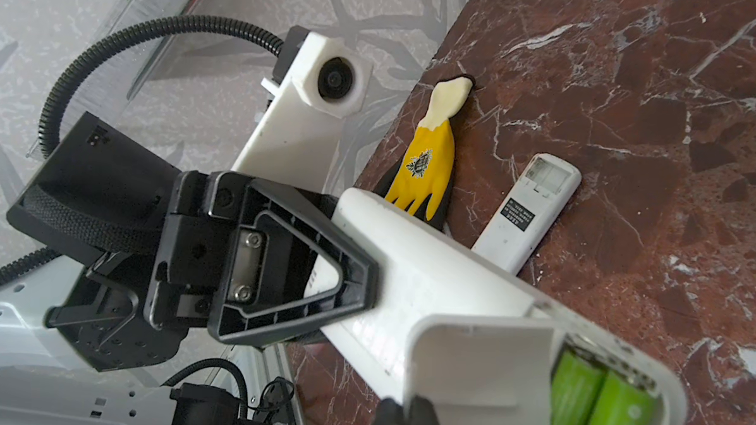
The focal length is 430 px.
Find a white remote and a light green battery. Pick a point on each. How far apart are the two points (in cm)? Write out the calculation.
White remote: pixel (548, 181), depth ≈ 38.8 cm
Light green battery: pixel (624, 408), depth ≈ 9.2 cm
Difference in the image plane ≈ 9.6 cm
Depth difference = 38.8 - 9.2 = 29.6 cm
Distance = √(difference in the image plane² + depth difference²) = √(9.6² + 29.6²) = 31.1 cm
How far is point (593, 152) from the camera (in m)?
0.383
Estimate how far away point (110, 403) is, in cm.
39.8
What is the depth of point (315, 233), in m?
0.169
